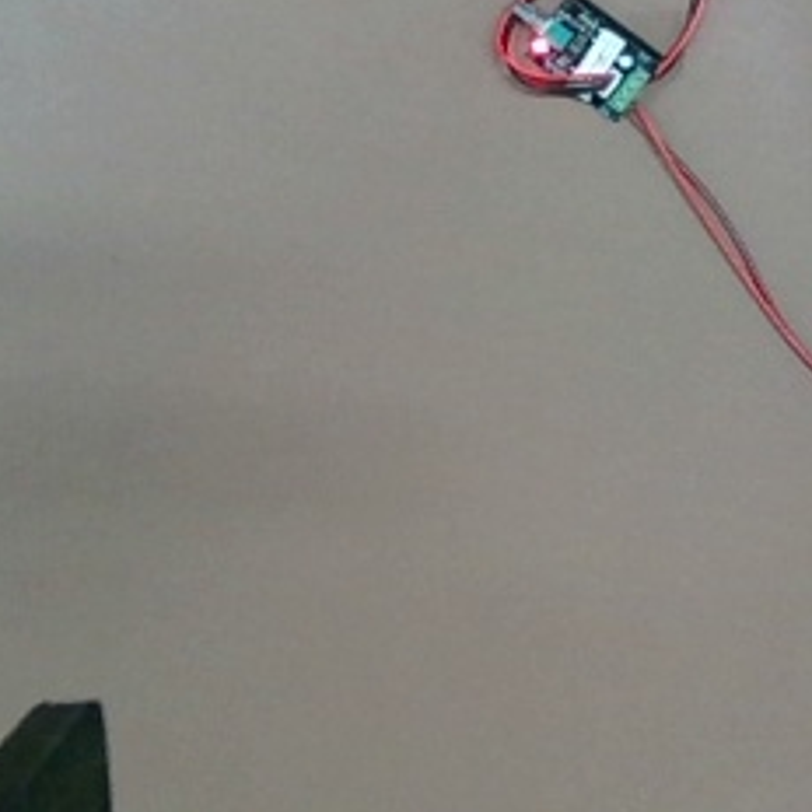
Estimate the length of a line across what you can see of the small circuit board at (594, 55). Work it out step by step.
Actual span ≈ 5.0 cm
Edge pixels: (546, 19), (641, 91)
Span in the image = √((641 - 546)² + (91 - 19)²) = 119 px
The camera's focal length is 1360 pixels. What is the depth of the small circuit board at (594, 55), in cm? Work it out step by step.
Depth = focal length · actual span / span in the image = 1360 · 5.0 / 119 = 57.1 cm
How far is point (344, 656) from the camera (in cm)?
60.5
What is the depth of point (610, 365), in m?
0.597
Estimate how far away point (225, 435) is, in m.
0.595
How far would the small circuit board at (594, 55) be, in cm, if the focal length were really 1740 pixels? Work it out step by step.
Depth = focal length · actual span / span in the image = 1740 · 5.0 / 119 = 73.1 cm
